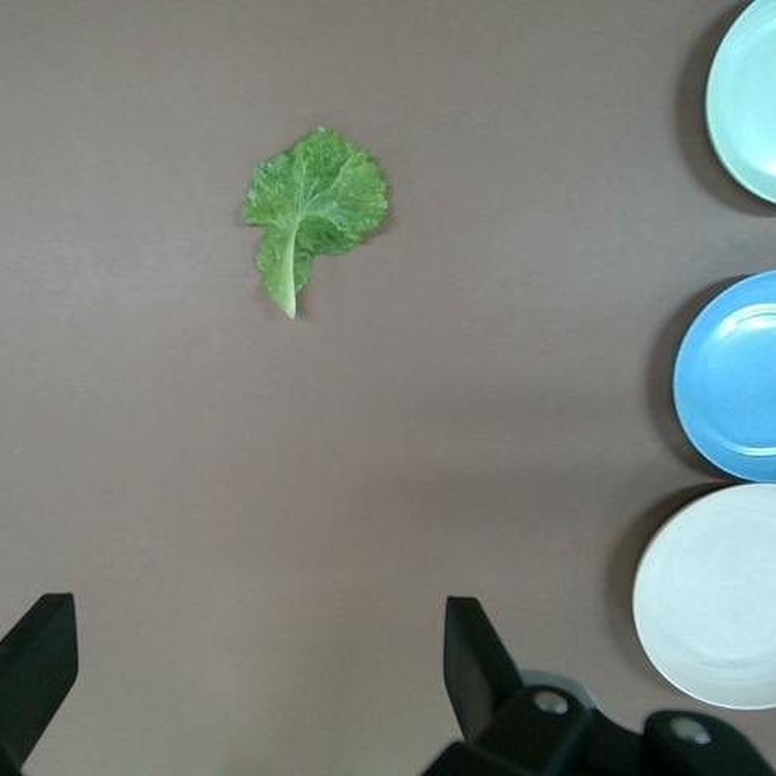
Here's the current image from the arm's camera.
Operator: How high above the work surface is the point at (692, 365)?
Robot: 16 mm
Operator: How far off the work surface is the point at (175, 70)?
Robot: 0 mm
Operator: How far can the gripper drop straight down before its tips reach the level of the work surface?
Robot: 447 mm
